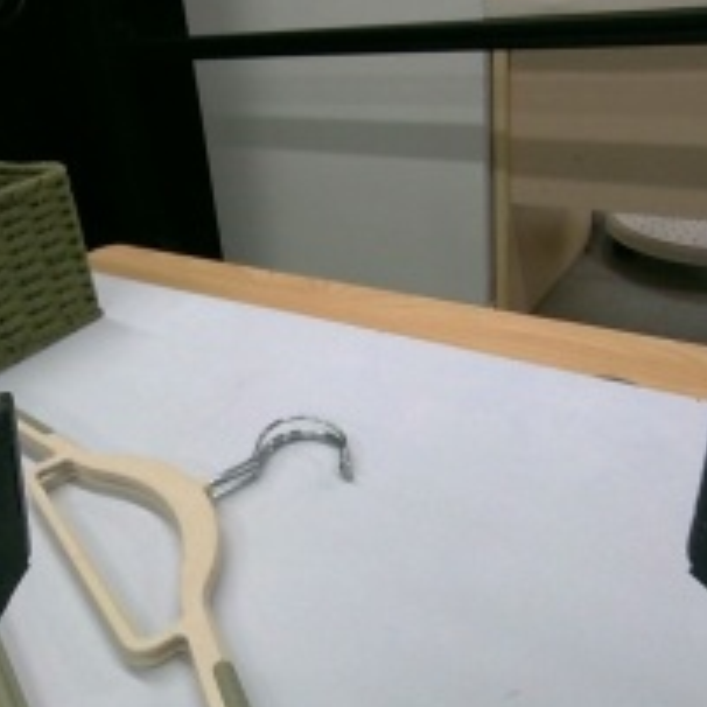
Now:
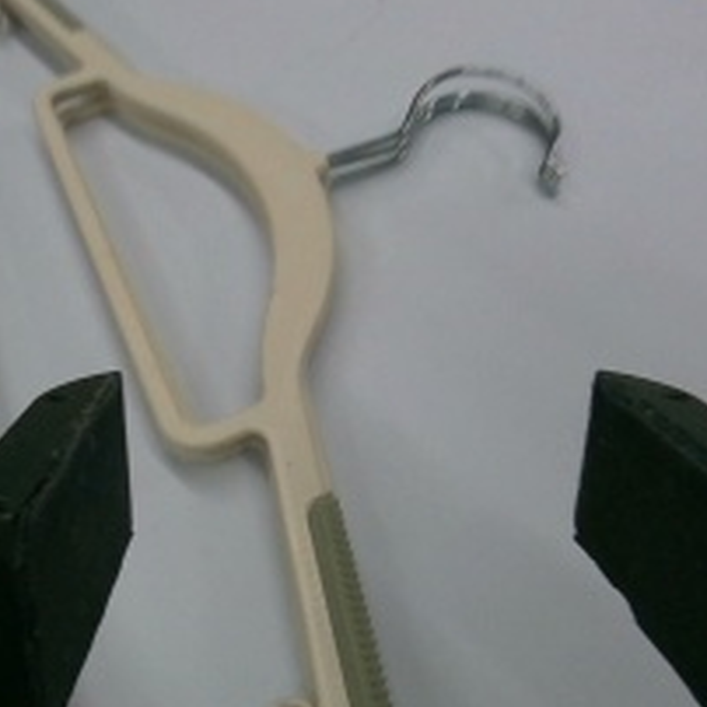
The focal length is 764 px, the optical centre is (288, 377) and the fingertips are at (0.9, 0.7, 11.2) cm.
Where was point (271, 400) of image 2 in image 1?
[187, 617]
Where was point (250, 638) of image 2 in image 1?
out of view
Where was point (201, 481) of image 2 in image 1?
[150, 678]
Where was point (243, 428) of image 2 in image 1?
[171, 634]
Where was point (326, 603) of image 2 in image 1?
out of view
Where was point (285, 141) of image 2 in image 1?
[182, 475]
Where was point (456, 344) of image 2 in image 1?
[301, 572]
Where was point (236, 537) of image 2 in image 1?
[177, 706]
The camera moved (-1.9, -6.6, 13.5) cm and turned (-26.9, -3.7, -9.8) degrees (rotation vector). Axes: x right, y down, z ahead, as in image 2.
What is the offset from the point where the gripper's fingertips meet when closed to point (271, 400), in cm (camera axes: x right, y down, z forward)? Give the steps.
In image 1: (187, 617)
Lens distortion: small
Corrected for the turn = (187, 617) rotated by (26.9, 3.7, 9.8) degrees = (232, 235)
Parallax in y = 235 - 400 = -165 px
Pixels from centre = 235 - 377 = -142 px
Depth = (focal length * move down - pixels from centre * move ahead) / parallax = (764 * (-6.6) - (-142) * 13.5) / (-165) = (-5042.4 - (-1917)) / (-165) = -3125.4 / (-165) = 18.9 cm
Right of the camera = (x - centre x) * depth / focal length = (271 - 288) * 18.9 / 764 = -0.4 cm
Down from the camera = (y - centre y) * depth / focal length = (400 - 377) * 18.9 / 764 = 0.6 cm
From the fingertips = (right, down, depth) - fingertips = (-0.4, 0.6, 18.9) - (0.9, 0.7, 11.2) = (-1.3, -0.1, 7.7) cm
Would closing now pinch that exact spot? no
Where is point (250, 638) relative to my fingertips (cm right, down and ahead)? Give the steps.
In image 1: out of view, so can't triangulate
Depth by eye: about 16.6 cm
Right of the camera = (x - centre x) * depth / focal length = (250 - 288) * 16.6 / 764 = -0.8 cm
Down from the camera = (y - centre y) * depth / focal length = (638 - 377) * 16.6 / 764 = 5.7 cm
From the fingertips = (right, down, depth) - fingertips = (-0.8, 5.7, 16.6) - (0.9, 0.7, 11.2) = (-1.7, 5.0, 5.4) cm
Would closing now pinch that exact spot? no
